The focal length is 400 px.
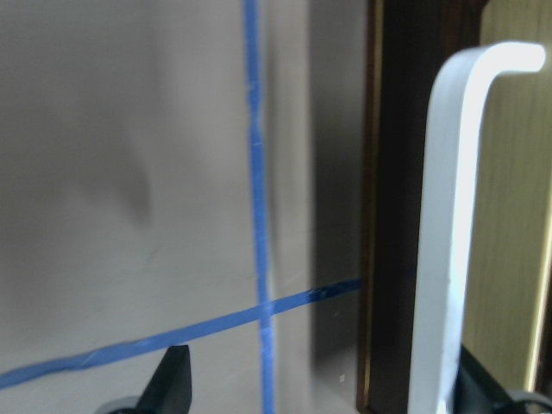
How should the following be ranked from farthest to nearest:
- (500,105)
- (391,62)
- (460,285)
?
1. (391,62)
2. (500,105)
3. (460,285)

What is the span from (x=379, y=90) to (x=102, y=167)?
18.1 cm

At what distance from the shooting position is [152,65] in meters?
0.213

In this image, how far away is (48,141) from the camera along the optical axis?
0.639 feet

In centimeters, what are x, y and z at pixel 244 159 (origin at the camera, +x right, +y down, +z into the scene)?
(-2.1, -3.0, 24.9)

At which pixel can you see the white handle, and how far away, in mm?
(448, 215), 126 mm

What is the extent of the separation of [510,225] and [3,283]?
240 mm

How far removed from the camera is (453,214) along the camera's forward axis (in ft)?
0.411

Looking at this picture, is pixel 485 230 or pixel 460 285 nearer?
pixel 460 285

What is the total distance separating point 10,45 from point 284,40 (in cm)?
14.6

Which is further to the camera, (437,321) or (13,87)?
(13,87)

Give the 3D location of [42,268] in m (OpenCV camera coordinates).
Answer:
(-0.120, 0.030, 0.203)

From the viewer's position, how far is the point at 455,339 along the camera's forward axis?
0.419 feet

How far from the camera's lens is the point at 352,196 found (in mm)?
297

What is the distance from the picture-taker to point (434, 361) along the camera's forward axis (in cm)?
12.9

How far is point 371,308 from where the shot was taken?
30.6 centimetres

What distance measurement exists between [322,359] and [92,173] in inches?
8.37

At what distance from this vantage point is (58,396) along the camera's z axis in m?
0.217
